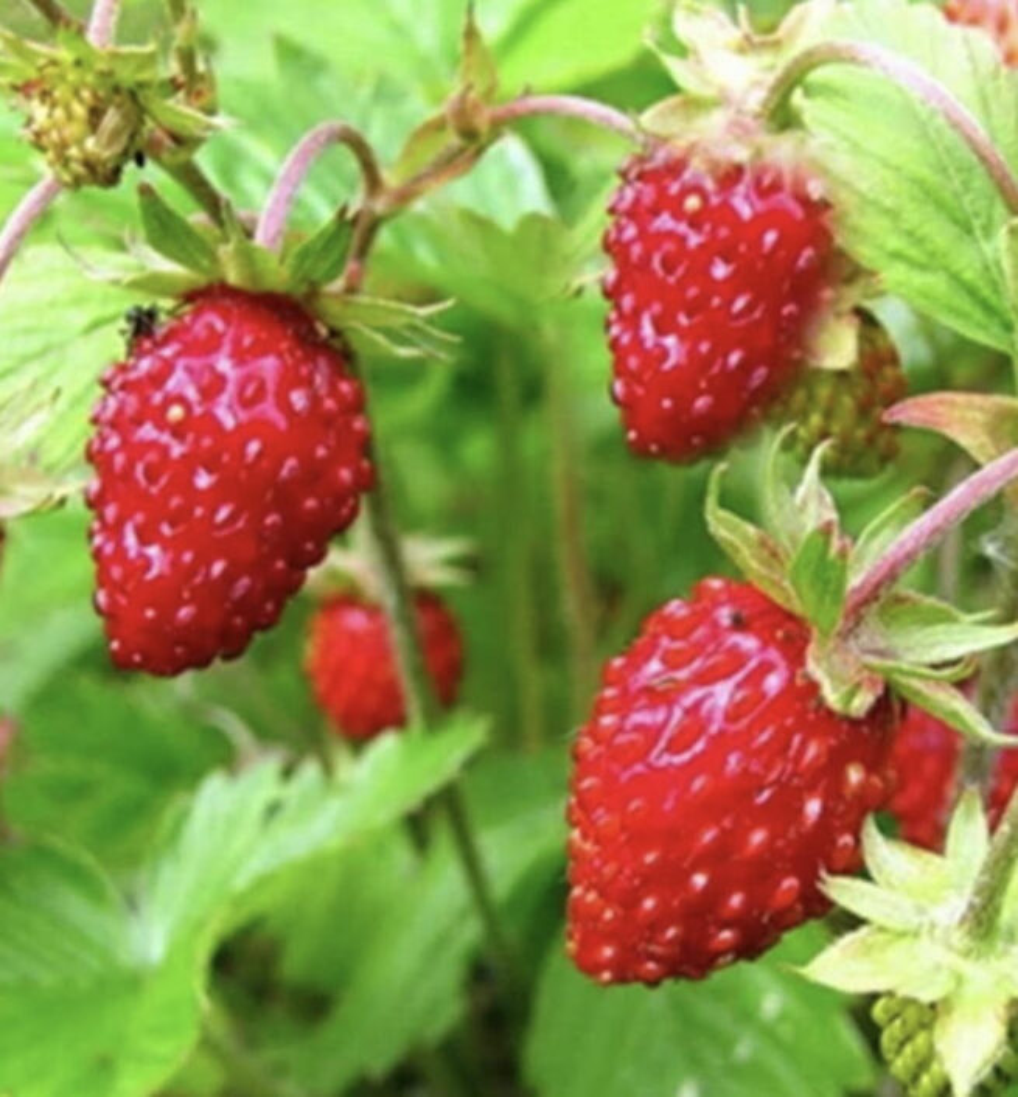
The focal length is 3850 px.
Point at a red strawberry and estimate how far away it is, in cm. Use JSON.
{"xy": [712, 793], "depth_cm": 16.3}
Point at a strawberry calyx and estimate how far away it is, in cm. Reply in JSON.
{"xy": [275, 271], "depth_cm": 17.5}
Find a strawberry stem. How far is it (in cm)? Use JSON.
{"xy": [426, 703], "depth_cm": 22.4}
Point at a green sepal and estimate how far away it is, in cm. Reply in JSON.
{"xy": [883, 965], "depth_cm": 15.9}
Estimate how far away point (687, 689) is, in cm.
16.5
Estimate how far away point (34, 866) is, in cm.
22.4
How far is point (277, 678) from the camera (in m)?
0.29
